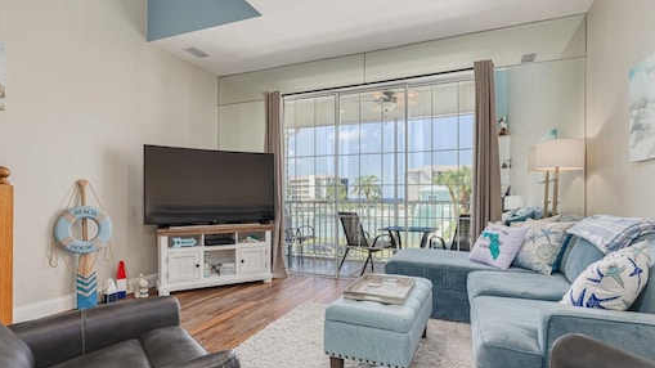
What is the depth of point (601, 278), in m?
1.451
